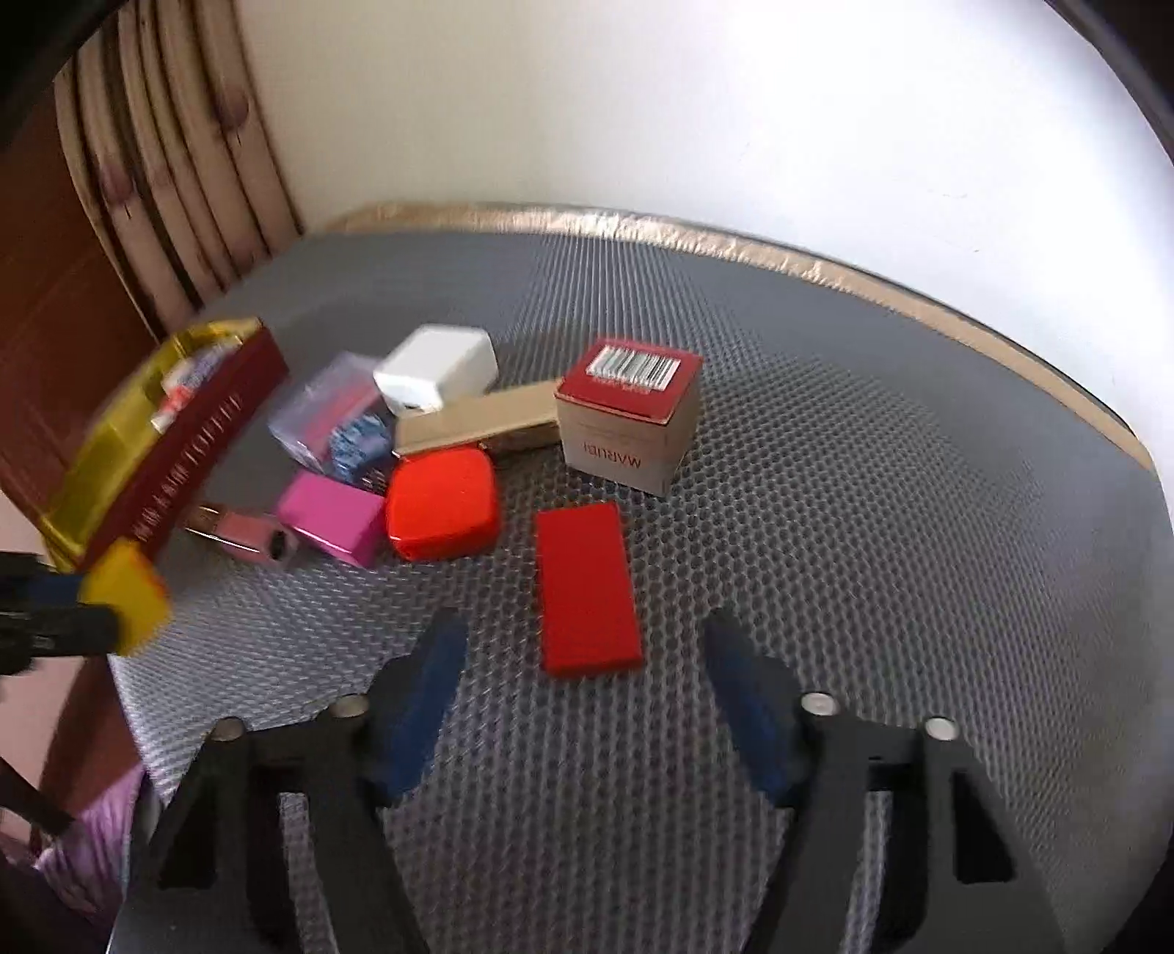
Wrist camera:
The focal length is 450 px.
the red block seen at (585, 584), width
0.029m

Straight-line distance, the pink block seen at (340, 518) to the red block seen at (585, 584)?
0.102m

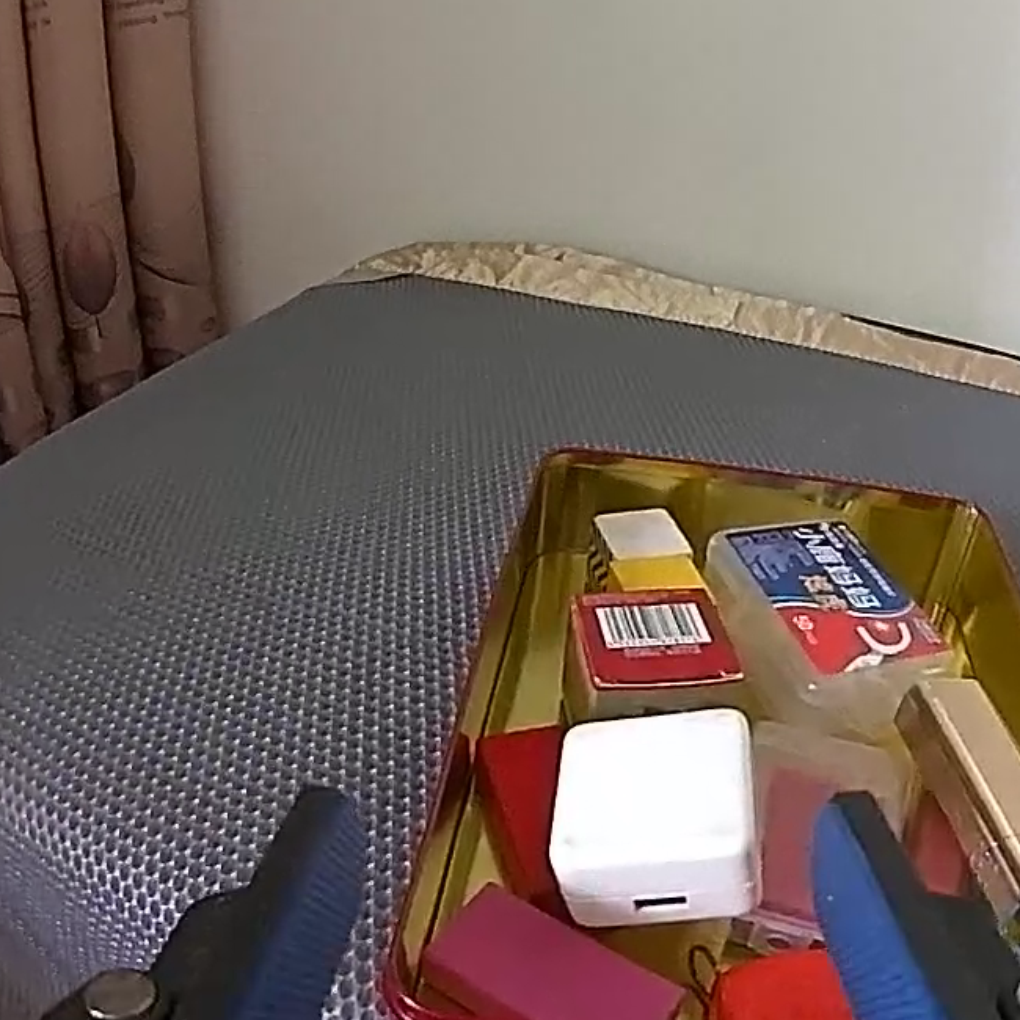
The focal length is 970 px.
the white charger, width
0.049m

